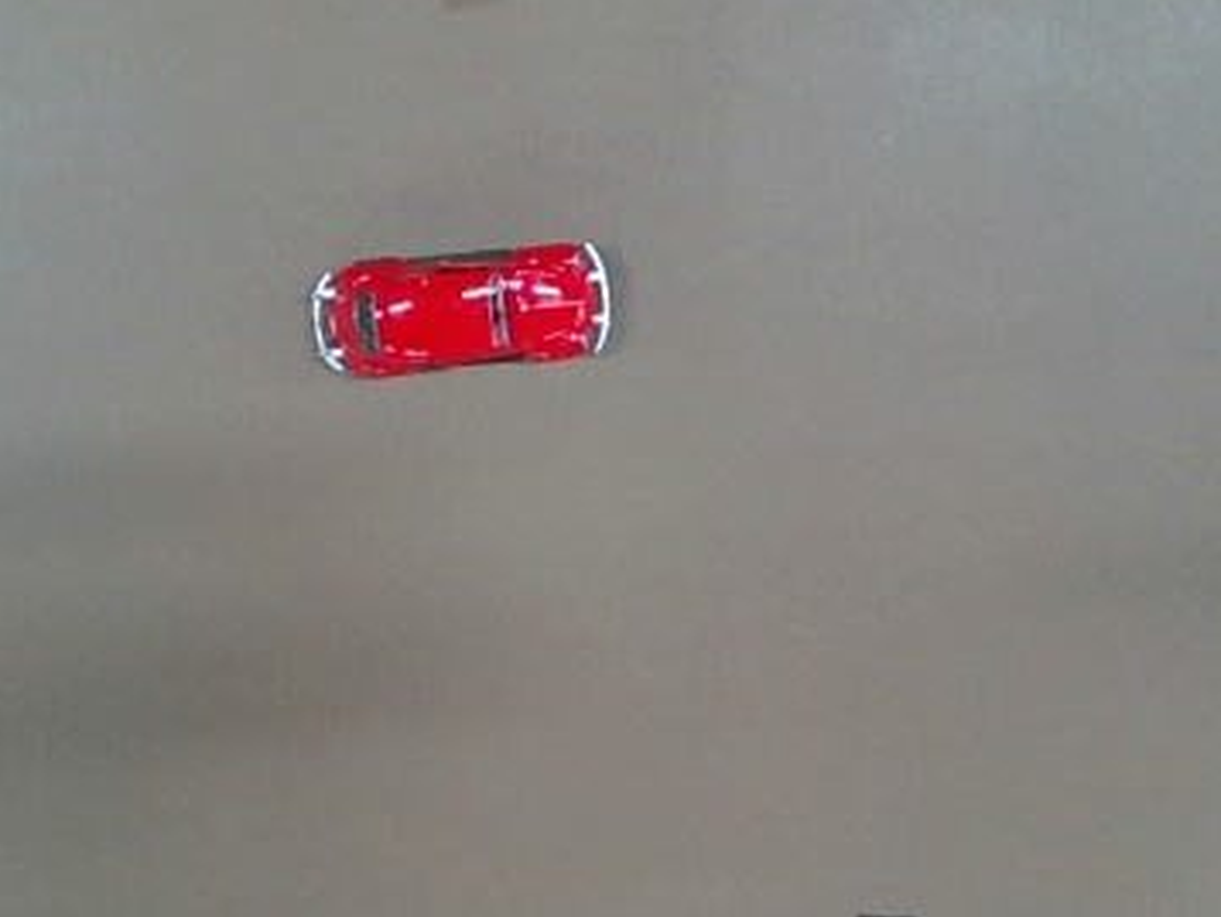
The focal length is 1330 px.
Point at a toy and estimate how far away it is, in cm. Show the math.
Pixel: (463, 316)
Edges: (312, 325), (608, 299)
Span in pixels = sqrt((608 - 312)^2 + (325 - 299)^2) = 297 px
Actual span ≈ 12.0 cm
Distance from the camera = focal length * actual span / span in pixels = 1330 * 12.0 / 297 = 53.7 cm
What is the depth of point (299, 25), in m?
0.520
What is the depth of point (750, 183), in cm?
52.9
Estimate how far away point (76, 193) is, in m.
0.533
